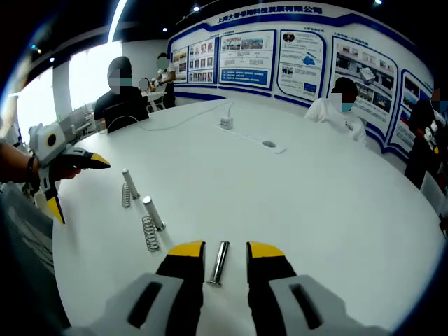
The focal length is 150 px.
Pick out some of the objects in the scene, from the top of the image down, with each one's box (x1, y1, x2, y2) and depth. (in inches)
1. blue white poster: [219, 30, 275, 90], 75.0 in
2. blue white poster: [188, 38, 216, 84], 102.0 in
3. black laptop: [104, 97, 148, 133], 19.9 in
4. white power adapter: [220, 108, 233, 130], 18.6 in
5. white power strip: [217, 125, 286, 154], 16.1 in
6. metal pin: [122, 169, 140, 200], 7.5 in
7. metal coil spring: [122, 183, 130, 208], 9.1 in
8. metal pin: [143, 196, 166, 231], 5.9 in
9. metal coil spring: [142, 216, 160, 252], 6.3 in
10. metal pin: [207, 241, 230, 286], 5.1 in

